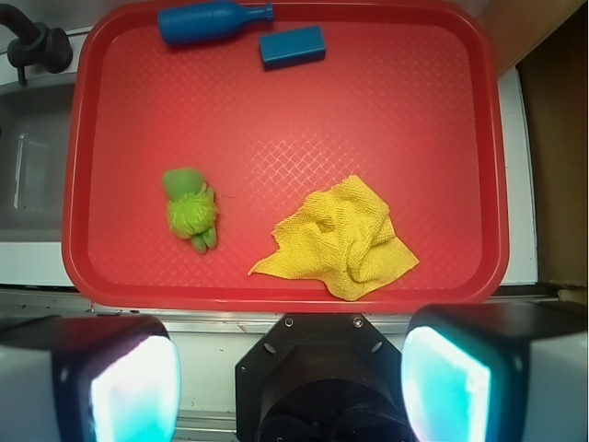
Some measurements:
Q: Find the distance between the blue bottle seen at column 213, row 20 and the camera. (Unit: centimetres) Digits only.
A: 29.0
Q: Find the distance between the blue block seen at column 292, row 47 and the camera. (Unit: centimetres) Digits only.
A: 29.5
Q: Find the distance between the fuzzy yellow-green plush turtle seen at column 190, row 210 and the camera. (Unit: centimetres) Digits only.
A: 26.7
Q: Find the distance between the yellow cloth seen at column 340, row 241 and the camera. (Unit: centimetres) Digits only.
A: 25.4
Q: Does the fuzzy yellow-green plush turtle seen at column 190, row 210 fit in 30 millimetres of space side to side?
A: No
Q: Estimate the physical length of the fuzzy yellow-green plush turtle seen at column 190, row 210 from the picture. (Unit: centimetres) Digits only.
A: 7.9
